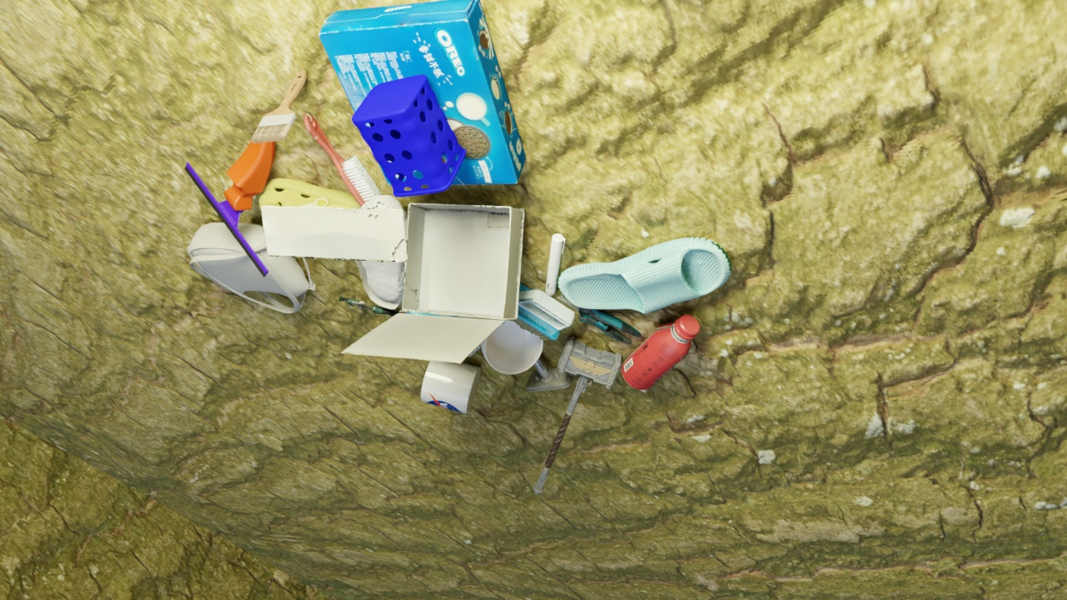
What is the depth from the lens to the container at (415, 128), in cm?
91.7
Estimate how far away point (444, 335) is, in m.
1.29
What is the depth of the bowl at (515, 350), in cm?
129.0
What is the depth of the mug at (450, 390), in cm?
146.0
